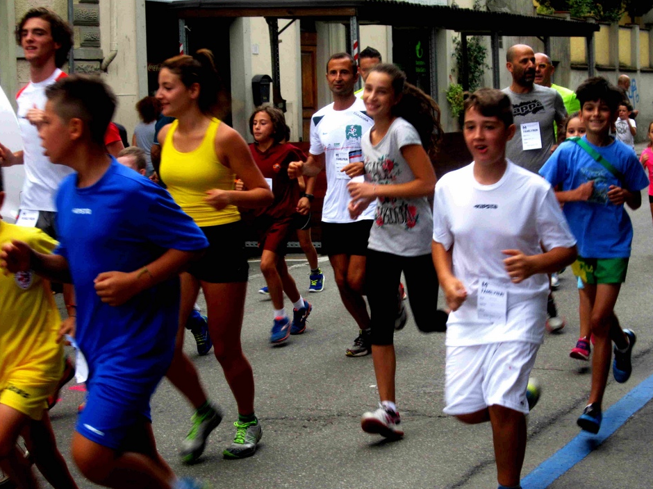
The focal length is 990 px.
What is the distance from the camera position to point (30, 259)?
134 inches

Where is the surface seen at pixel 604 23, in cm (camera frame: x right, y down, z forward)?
(937, -746, 3327)

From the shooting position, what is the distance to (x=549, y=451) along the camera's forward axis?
475 cm

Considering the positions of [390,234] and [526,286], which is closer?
[526,286]

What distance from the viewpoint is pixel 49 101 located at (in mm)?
3349

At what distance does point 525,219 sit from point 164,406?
2837 mm

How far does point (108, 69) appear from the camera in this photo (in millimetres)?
15171

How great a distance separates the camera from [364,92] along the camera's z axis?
16.7 feet

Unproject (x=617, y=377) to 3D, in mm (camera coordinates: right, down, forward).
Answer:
(1641, 753, 5572)

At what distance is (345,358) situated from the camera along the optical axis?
268 inches

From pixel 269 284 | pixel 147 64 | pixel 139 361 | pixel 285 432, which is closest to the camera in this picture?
pixel 139 361

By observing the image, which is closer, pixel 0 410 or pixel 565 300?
pixel 0 410

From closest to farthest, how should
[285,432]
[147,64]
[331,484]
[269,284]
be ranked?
[331,484] → [285,432] → [269,284] → [147,64]

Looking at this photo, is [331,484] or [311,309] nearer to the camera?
[331,484]

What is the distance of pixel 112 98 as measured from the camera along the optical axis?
11.4ft

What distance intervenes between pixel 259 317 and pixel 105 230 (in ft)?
16.6

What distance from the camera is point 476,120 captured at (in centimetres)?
390

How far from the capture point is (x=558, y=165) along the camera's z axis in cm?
530

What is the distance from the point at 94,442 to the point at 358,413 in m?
2.55

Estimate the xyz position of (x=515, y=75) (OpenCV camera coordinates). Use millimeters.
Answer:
(1438, -1287, 7502)

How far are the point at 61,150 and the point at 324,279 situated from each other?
679cm

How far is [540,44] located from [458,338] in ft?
93.3

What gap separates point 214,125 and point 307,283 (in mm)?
5372
